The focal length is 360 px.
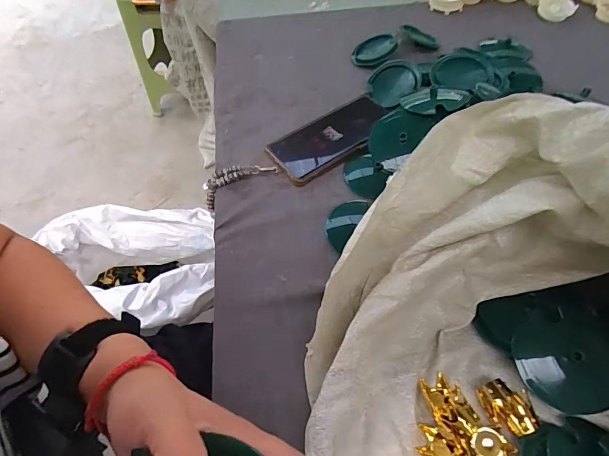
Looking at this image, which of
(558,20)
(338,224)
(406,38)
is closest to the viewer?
(338,224)

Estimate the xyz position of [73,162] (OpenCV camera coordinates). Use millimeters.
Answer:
(-1004, -283, 1566)

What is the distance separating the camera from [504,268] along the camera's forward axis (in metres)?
0.312

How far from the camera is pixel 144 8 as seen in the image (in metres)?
1.355

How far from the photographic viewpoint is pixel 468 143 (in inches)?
12.13

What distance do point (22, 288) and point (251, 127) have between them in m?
0.299

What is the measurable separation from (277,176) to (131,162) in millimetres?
1246

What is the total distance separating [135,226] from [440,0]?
2.248 ft

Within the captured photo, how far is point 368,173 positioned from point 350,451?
0.313m

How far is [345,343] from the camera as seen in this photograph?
0.271m

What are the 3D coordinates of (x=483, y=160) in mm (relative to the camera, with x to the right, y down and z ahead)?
(152, -57, 306)

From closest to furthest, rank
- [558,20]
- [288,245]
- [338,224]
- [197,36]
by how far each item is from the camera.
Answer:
1. [288,245]
2. [338,224]
3. [558,20]
4. [197,36]

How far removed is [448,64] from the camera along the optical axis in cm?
47.8

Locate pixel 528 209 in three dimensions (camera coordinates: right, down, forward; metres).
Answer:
(0.153, -0.013, 0.247)

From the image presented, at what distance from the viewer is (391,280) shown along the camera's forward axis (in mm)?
281

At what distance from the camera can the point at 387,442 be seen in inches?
10.21

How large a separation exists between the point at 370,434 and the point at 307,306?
0.366 ft

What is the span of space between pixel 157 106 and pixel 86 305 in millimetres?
1593

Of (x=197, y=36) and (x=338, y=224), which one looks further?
(x=197, y=36)

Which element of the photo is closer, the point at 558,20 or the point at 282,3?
the point at 558,20

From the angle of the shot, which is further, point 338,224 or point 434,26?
point 434,26

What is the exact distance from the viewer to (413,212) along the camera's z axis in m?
0.301
